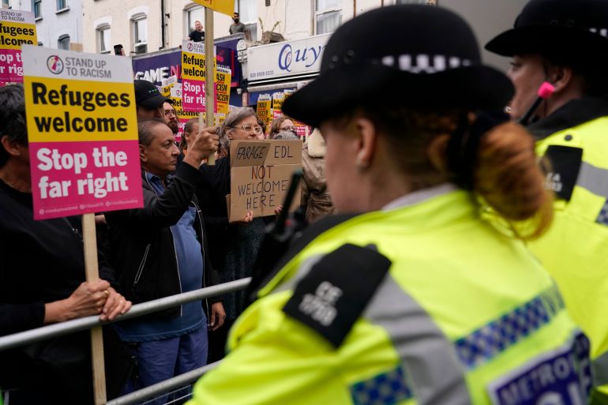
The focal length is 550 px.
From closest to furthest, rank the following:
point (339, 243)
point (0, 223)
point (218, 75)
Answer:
1. point (339, 243)
2. point (0, 223)
3. point (218, 75)

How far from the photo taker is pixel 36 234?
2191mm

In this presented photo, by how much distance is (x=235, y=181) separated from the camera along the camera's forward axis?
12.2ft

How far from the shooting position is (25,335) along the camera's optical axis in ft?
6.41

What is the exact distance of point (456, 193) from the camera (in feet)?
3.22

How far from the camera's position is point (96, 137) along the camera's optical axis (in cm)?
244

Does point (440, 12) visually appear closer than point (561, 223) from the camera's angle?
Yes

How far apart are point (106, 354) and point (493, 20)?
2301 millimetres

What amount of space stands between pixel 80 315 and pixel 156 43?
1958cm

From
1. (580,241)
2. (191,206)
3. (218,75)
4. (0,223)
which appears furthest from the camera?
(218,75)

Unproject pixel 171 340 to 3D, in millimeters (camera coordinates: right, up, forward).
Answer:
(-715, -747, 2982)

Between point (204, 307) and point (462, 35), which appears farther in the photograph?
point (204, 307)

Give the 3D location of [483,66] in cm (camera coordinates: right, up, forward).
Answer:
(31, 24, 96)

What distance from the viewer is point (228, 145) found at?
4496 millimetres

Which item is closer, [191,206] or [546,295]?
[546,295]

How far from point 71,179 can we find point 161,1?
759 inches

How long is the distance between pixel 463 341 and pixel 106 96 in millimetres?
2108

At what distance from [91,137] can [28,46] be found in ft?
1.43

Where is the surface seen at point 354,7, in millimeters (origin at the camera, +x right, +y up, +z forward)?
(1222, 4678, 13227)

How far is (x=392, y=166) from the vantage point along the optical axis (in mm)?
968

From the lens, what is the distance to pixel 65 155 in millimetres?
2303

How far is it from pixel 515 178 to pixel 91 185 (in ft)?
6.36

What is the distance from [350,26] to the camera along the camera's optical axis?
98 cm
